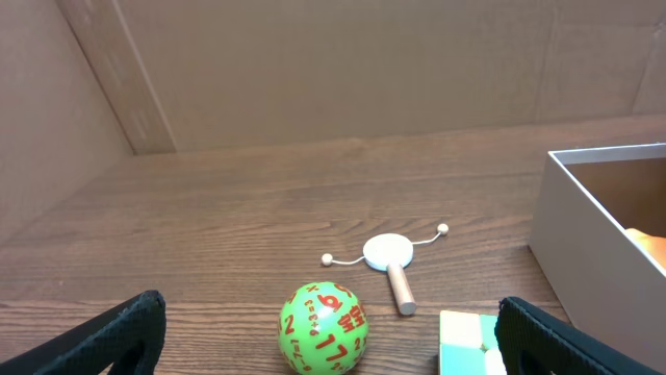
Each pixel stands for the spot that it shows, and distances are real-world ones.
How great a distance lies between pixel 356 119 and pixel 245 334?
0.408 metres

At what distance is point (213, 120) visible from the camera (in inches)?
24.51

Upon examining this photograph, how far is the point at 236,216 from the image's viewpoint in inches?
17.75

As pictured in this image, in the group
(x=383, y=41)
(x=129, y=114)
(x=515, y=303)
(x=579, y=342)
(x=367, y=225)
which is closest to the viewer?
(x=579, y=342)

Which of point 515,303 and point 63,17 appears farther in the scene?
point 63,17

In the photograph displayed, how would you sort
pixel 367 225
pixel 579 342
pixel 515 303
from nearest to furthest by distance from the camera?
pixel 579 342 → pixel 515 303 → pixel 367 225

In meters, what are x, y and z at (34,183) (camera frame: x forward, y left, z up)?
(0.511, 0.457, 0.007)

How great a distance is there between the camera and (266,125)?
24.28 inches

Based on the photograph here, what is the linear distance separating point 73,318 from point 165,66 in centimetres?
41.8

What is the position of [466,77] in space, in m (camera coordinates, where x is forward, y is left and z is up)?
(0.538, -0.212, 0.177)

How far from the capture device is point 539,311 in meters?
0.080

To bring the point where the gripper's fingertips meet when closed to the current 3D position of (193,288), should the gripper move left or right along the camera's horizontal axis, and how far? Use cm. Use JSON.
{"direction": "left", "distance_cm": 14.4}

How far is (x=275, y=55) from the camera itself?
548mm

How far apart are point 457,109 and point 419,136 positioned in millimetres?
75

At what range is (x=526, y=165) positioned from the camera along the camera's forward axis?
0.460 m

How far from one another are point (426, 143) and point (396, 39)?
170 millimetres

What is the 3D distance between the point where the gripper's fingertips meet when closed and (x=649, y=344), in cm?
19.4

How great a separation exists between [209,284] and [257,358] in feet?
0.357

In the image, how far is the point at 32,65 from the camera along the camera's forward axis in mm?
506

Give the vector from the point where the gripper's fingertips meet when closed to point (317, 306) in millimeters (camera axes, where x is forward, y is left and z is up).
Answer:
(129, 10, -45)

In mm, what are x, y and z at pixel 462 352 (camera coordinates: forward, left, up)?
(200, -77, -98)

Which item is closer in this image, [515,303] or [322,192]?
[515,303]

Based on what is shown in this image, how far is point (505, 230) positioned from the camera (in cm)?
35.5

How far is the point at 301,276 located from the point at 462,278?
0.506 ft

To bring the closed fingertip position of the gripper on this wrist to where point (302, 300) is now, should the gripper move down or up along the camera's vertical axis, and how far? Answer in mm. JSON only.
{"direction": "down", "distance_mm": 43}

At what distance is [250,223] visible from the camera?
432 mm

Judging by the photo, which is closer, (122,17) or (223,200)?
(223,200)
